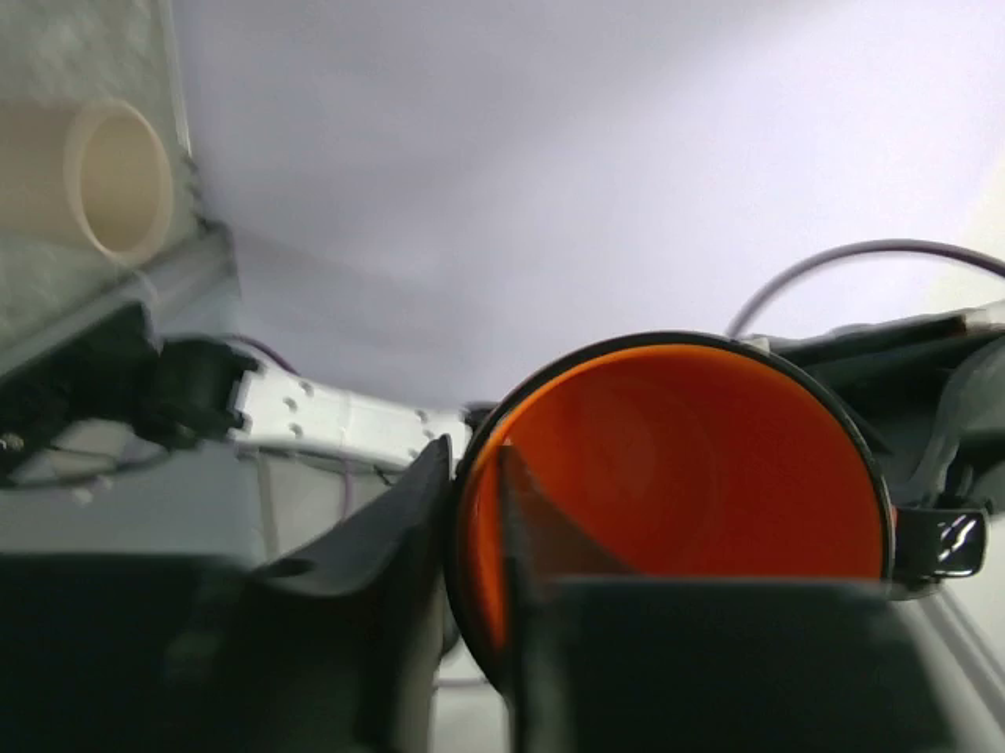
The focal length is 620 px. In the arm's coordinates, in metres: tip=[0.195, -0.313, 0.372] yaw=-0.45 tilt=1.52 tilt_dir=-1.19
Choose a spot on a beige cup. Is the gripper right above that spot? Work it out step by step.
Beige cup: at (99, 184)
Where the gripper would land: (476, 453)
Offset right in the image ~ 0.110 m (measured in the arm's xy plane; from this camera angle, the point appears left of the landing spot)
Offset up in the image ~ -0.238 m (measured in the arm's xy plane; from this camera angle, the point appears above the landing spot)
Image right, in the arm's axes = (cos(yaw), sin(yaw)) = (cos(-0.45), sin(-0.45)) = (0.900, -0.435)
Image up, in the arm's axes = (-sin(yaw), cos(yaw)) = (0.435, 0.900)
Move = offset right * image right + offset up * image up = 0.110 * (0.900, -0.435) + (-0.238) * (0.435, 0.900) = (-0.005, -0.262) m
Goal = tip + move = (0.195, -0.313) + (-0.005, -0.262) = (0.190, -0.575) m
Length of the move = sqrt((-0.005)**2 + (-0.262)**2) = 0.262 m
Lined up (within 0.02 m)? 0.262 >= 0.02, so no
